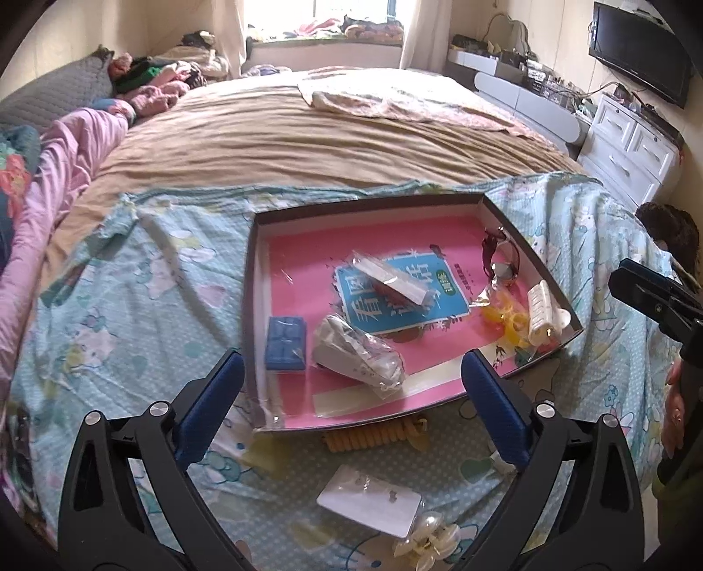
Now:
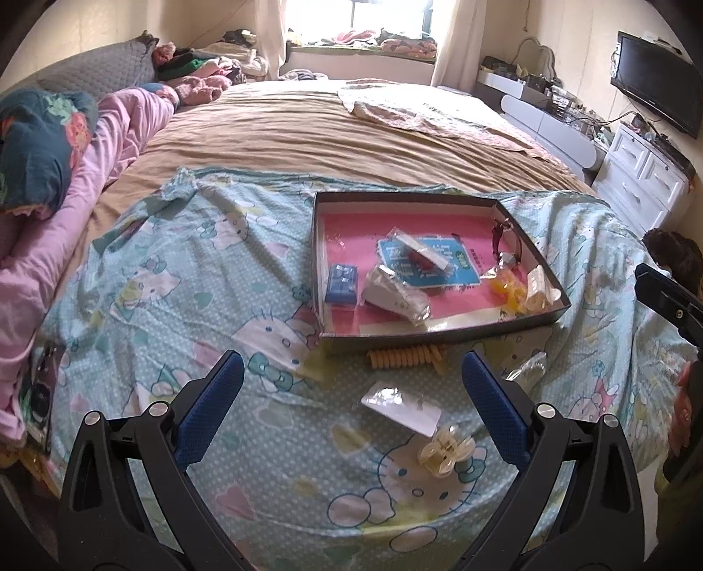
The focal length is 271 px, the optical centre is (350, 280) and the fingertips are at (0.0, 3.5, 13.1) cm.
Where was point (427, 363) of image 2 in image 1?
[401, 440]
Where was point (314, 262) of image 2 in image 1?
[249, 315]
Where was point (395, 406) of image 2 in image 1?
[361, 500]
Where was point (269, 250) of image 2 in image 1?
[202, 297]
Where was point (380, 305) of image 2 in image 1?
[336, 370]
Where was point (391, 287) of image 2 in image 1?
[348, 348]
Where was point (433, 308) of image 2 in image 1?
[408, 363]
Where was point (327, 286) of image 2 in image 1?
[267, 350]
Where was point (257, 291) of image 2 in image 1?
[191, 355]
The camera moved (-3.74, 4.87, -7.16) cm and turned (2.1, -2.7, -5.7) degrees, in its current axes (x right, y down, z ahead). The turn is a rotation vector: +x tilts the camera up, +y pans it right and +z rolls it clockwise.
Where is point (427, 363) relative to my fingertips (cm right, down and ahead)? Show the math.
Same point in image 1: (401, 440)
Lens distortion: too large to triangulate
Depth ≈ 24.0 cm
Right of the camera ≈ 7.2 cm
Down from the camera ≈ 7.8 cm
Offset = (right, down, depth) - fingertips = (7.2, 7.8, 24.0) - (0.0, 3.5, 13.1) = (7.2, 4.3, 10.9) cm
Between the fingers? no
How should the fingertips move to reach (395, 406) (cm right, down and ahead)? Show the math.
Same point in image 1: (361, 500)
Lens distortion: too large to triangulate
Depth ≈ 19.8 cm
Right of the camera ≈ 3.6 cm
Down from the camera ≈ 10.0 cm
Offset = (right, down, depth) - fingertips = (3.6, 10.0, 19.8) - (0.0, 3.5, 13.1) = (3.6, 6.5, 6.7) cm
Between the fingers? no
